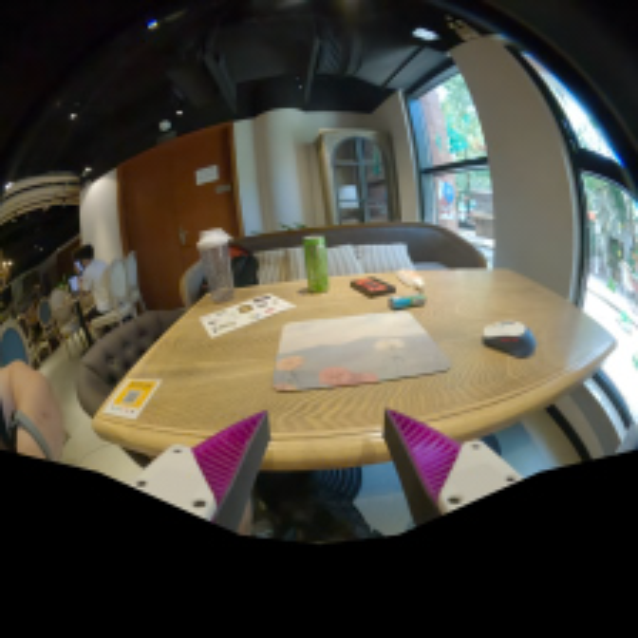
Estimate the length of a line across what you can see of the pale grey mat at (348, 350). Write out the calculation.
Actual span ≈ 26.4 cm
Edges: (277, 358), (433, 341)
Span in pixels = √((433 - 277)² + (358 - 341)²) = 157 px
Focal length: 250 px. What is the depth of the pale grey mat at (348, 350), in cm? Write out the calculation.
Distance = focal length · actual span / span in pixels = 250 · 26.4 / 157 = 42.0 cm
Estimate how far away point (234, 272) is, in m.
1.492
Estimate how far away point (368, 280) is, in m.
0.692
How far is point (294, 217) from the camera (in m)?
2.861
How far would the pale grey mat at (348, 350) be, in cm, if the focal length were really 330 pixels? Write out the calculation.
Distance = focal length · actual span / span in pixels = 330 · 26.4 / 157 = 55.5 cm
